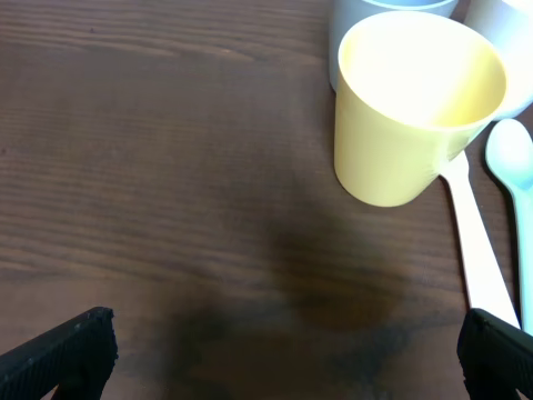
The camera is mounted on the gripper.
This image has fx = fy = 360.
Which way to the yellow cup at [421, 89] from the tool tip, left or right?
right
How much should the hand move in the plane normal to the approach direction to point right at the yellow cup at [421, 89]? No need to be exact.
right: 8cm / up: 4cm
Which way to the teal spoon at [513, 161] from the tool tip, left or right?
right
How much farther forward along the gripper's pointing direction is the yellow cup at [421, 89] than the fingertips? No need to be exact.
14cm
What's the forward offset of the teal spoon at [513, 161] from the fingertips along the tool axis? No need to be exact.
15cm
